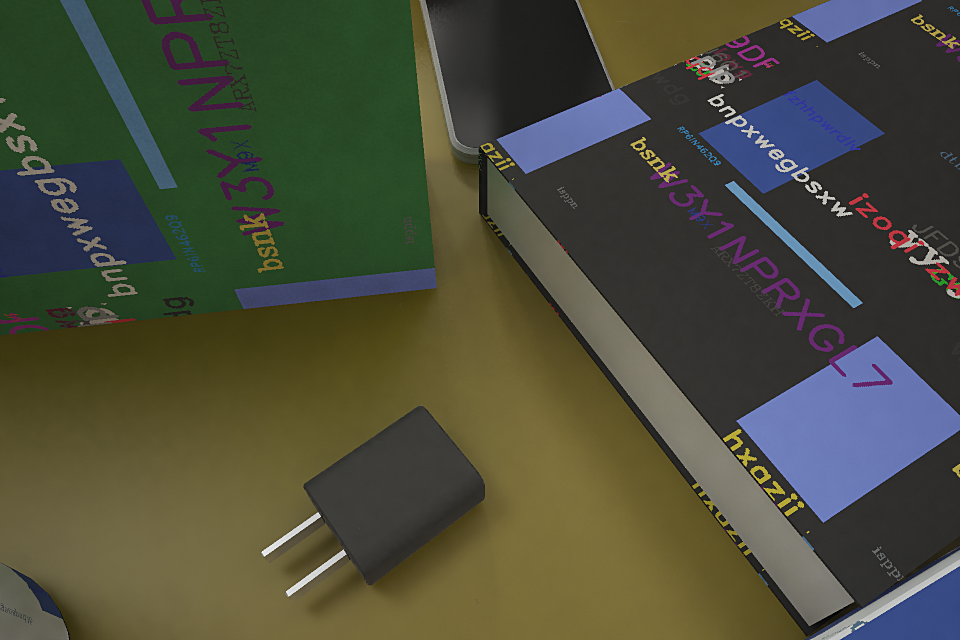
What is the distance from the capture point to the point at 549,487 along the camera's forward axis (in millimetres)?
214

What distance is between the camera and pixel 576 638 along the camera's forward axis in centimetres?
19.2

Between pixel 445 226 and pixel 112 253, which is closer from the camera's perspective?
pixel 112 253

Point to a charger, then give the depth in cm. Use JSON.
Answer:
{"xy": [387, 499], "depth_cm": 19.4}

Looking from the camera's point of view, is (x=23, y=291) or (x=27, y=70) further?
(x=23, y=291)

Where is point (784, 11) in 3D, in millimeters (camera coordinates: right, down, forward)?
(140, -142, 339)

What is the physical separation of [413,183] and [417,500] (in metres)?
0.09

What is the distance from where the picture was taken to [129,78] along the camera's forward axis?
0.555 ft

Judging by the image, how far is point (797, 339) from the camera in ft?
0.66

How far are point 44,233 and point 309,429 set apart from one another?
93 millimetres

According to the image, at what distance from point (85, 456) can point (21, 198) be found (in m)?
0.08

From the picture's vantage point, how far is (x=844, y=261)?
0.709 ft

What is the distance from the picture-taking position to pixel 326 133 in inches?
7.49

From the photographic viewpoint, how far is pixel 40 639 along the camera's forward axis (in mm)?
173

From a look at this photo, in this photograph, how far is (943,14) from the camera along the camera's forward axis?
281mm

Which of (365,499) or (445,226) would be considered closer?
(365,499)

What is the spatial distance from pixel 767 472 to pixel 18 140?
20.0cm

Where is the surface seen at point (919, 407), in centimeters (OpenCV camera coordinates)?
(11.3, 2.3, 19.0)
